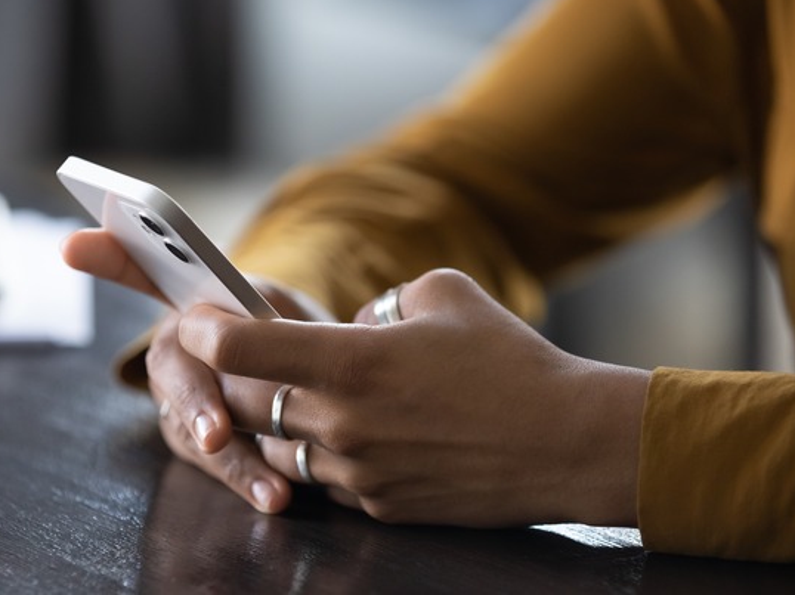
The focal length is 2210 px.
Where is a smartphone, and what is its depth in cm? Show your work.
Location: (163, 239)
Opposite edges: (65, 161), (275, 318)
Apparent span = √((275 − 65)² + (318 − 161)²) = 262 px
Actual span ≈ 8.3 cm
Depth = focal length × actual span ÷ apparent span = 2210 × 8.3 ÷ 262 = 70.0 cm
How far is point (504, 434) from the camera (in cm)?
68.9
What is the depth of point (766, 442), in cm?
68.1
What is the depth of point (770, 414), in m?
0.685
